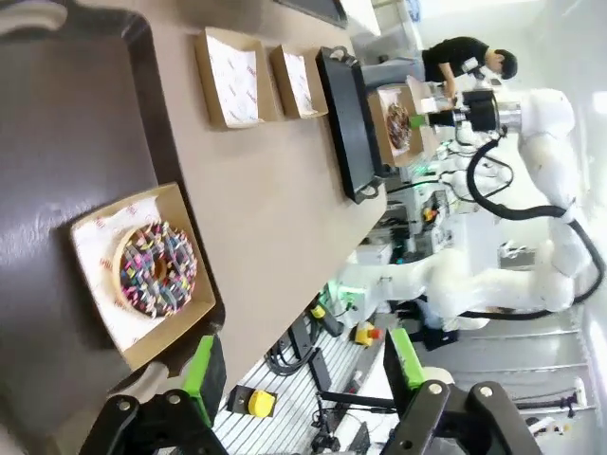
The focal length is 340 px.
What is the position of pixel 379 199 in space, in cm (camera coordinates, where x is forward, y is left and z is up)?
(102.4, -23.4, 9.9)

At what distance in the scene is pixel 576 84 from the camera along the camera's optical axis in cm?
259.4

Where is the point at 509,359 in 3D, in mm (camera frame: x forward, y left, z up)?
(3096, -2255, -1392)

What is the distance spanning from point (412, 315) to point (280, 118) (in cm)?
331.3

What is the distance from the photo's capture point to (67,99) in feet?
0.84

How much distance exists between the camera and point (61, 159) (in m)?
0.25

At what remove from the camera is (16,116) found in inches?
8.29

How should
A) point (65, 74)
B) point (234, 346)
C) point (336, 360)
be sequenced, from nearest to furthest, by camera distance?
point (65, 74), point (234, 346), point (336, 360)

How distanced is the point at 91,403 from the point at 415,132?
671 millimetres

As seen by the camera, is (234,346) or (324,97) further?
(324,97)

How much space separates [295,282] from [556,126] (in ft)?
1.94

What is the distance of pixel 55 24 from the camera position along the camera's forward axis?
229mm

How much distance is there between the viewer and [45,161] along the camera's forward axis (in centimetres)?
23.9

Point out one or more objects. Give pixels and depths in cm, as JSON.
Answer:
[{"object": "purple donut", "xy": [155, 268], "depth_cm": 30.7}]

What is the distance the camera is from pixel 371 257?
2.40 meters

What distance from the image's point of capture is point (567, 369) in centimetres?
260.8

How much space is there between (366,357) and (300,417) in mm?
478

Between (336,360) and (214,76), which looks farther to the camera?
(336,360)
